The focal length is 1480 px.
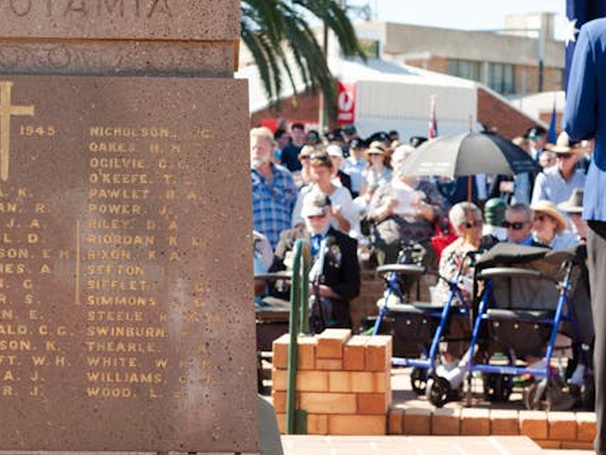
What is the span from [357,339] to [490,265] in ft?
8.86

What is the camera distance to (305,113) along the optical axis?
4896cm

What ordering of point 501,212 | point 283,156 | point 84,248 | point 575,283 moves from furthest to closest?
point 283,156 → point 501,212 → point 575,283 → point 84,248

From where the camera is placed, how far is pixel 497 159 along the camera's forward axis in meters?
15.4

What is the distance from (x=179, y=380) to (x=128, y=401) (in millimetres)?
175

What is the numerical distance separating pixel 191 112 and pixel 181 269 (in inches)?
19.7

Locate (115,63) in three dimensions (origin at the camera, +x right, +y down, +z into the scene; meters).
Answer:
(-0.60, -0.52, 4.73)

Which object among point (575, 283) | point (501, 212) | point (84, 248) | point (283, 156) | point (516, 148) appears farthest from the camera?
point (283, 156)

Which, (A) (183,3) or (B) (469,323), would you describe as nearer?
(A) (183,3)

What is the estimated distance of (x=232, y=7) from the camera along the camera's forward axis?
4714mm

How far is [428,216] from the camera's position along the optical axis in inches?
545

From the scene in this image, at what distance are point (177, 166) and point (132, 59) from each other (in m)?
0.38

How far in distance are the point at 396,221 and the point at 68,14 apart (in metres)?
8.97

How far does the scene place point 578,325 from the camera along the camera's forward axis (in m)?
9.92

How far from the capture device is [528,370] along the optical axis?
32.0 ft

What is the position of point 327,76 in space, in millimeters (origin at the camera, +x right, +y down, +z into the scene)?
(389, -2374, 23262)

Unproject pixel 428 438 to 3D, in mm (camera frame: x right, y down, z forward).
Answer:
(590, 988, 6969)

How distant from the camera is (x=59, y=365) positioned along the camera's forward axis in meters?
4.66

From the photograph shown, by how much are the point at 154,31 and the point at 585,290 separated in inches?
231

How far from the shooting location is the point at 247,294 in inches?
185

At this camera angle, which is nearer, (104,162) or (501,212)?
(104,162)

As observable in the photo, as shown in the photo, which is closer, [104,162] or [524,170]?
[104,162]

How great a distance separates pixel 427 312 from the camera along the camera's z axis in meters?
10.6
